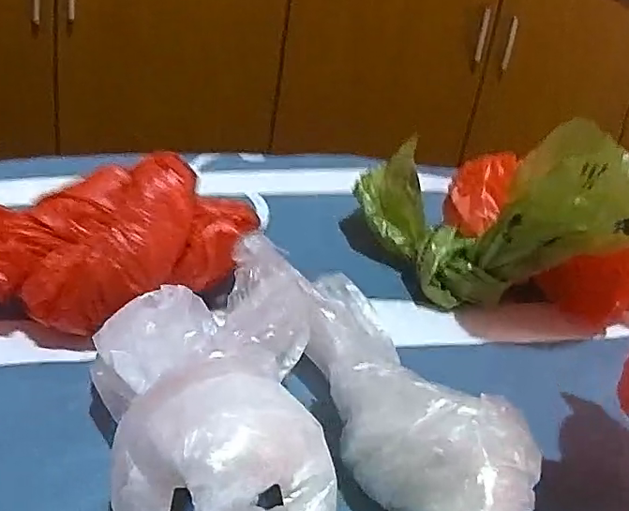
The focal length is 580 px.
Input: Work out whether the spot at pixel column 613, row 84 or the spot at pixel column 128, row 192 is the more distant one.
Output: The spot at pixel column 613, row 84
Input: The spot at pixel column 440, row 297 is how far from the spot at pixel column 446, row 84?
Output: Around 85.3cm
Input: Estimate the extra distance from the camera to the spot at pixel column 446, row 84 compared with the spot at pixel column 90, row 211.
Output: Around 82.8cm
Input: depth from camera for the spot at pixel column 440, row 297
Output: Around 26.6cm
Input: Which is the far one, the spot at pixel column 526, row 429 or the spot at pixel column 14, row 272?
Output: The spot at pixel column 14, row 272
